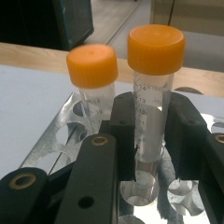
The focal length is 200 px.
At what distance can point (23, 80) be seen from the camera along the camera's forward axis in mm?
302

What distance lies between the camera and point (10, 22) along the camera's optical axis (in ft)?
4.022

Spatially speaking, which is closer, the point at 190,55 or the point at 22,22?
the point at 22,22

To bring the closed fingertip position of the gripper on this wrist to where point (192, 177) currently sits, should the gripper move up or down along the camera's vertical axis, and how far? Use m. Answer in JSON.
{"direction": "down", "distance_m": 0.020}

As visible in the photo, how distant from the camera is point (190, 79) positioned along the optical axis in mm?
322

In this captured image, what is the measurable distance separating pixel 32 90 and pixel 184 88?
0.720ft

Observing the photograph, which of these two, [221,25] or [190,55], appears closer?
[221,25]

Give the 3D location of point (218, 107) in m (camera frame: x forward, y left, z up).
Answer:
(0.241, -0.134, 0.005)

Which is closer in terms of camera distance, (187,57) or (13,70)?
(13,70)

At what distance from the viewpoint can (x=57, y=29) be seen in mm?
1385

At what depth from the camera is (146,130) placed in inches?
3.29

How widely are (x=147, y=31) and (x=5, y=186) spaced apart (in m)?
0.062

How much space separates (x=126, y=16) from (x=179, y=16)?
1.422 meters

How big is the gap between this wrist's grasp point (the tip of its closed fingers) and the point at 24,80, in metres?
0.244

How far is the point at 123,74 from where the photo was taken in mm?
339

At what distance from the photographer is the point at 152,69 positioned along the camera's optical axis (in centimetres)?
6.3

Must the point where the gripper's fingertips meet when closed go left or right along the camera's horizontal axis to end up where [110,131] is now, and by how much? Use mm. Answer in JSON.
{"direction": "left", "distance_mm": 22}

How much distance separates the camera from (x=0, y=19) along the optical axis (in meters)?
1.222

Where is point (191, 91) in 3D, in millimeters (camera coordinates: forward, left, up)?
(299, -122, 31)

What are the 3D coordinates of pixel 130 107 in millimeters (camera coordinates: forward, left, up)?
(82, -8, 2)

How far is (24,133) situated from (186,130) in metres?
0.198

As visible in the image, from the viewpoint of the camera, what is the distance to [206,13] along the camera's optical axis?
3.803 ft

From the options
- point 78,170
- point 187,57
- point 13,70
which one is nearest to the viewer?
point 78,170

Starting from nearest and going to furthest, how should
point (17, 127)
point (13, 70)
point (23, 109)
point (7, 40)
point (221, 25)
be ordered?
1. point (17, 127)
2. point (23, 109)
3. point (13, 70)
4. point (221, 25)
5. point (7, 40)

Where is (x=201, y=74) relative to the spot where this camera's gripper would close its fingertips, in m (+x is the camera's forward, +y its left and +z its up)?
(0.219, -0.130, 0.069)

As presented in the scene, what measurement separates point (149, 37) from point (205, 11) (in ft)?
4.448

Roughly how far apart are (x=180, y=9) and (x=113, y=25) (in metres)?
1.197
